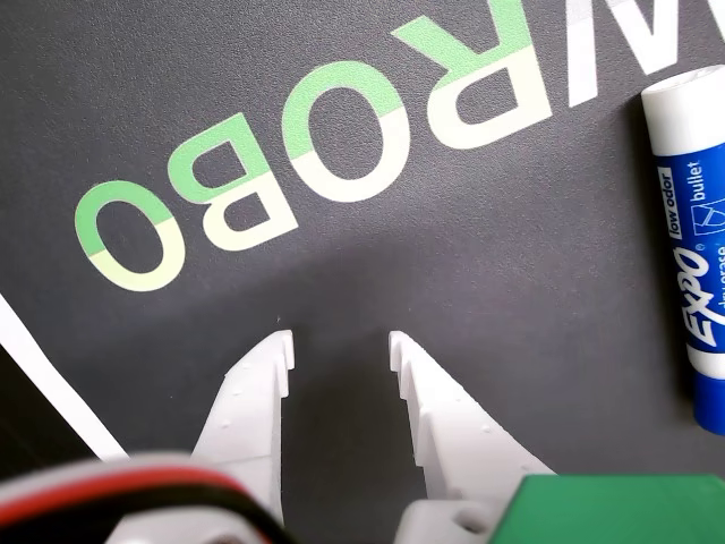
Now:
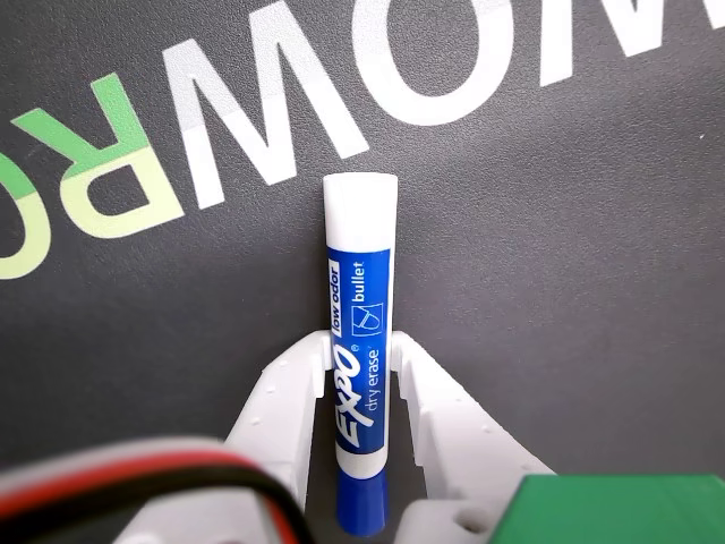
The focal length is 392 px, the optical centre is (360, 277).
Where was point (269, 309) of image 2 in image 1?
[618, 210]
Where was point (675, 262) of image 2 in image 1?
out of view
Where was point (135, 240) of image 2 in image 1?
[494, 148]
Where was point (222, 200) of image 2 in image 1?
[594, 95]
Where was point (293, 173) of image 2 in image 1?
[673, 61]
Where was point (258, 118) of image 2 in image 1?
[648, 6]
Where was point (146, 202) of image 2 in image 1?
[515, 105]
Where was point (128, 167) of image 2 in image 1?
[504, 70]
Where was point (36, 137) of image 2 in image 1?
[414, 47]
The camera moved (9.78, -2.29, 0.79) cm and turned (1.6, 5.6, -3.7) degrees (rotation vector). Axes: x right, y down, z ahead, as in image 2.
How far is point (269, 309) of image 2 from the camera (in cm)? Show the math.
Match in image 1: (618, 210)
Lens distortion: small
With the camera's turn undone = (618, 210) rotated by (-1.6, -5.6, 3.7) degrees = (569, 239)
Disparity in x = 569 - 269 = 300 px
Pixels from centre = 569 - 360 = 209 px
Depth = (focal length × move right - pixels from centre × move ahead) / disparity = (392 × 9.78 - 209 × 0.79) / 300 = (3833.76 - 165.11) / 300 = 3668.65 / 300 = 12.2 cm
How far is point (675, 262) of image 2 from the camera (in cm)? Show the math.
Match in image 1: out of view, so can't triangulate
Depth by eye ≈ 11.4 cm
